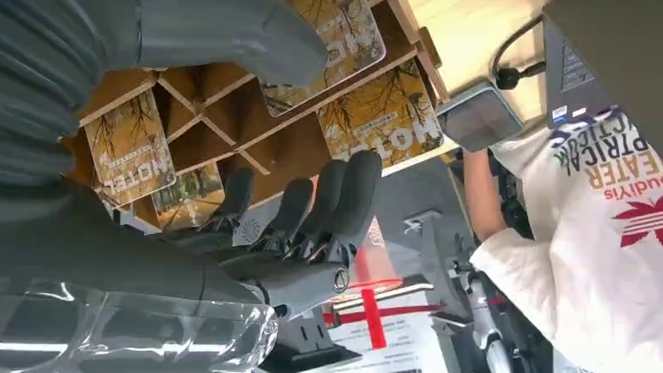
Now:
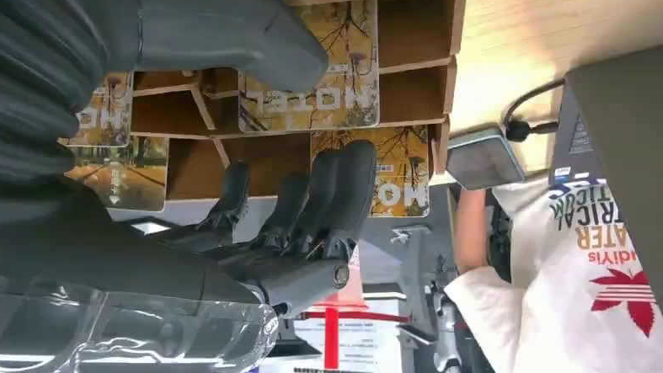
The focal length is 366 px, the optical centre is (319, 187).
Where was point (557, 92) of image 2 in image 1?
[537, 30]
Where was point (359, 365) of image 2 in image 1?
[400, 364]
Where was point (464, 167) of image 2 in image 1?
[462, 130]
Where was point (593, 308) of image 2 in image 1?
[622, 244]
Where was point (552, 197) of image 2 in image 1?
[554, 146]
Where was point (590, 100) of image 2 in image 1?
[572, 25]
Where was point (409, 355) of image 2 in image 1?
[448, 342]
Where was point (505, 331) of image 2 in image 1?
[539, 287]
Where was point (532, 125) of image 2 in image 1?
[520, 70]
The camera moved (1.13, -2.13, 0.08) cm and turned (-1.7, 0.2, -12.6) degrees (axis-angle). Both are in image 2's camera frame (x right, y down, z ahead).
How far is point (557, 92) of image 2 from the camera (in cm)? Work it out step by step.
In image 1: (537, 30)
Lens distortion: small
With the camera's turn undone = (537, 30) rotated by (1.7, -0.2, 12.6) degrees = (568, 69)
Parallax in y = 69 - 92 = -23 px
Pixels from centre = 69 - 187 = -118 px
Depth = (focal length * move down - pixels from centre * move ahead) / parallax = (366 * (-2.13) - (-118) * 0.08) / (-23) = (-779.58 - (-9.44)) / (-23) = -770.14 / (-23) = 33.5 cm
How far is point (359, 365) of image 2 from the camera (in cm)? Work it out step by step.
In image 1: (400, 364)
Lens distortion: small
With the camera's turn undone = (400, 364) rotated by (1.7, -0.2, 12.6) degrees = (359, 364)
Parallax in y = 364 - 365 = -1 px, too small to triangulate
Depth ~ 498.1 cm
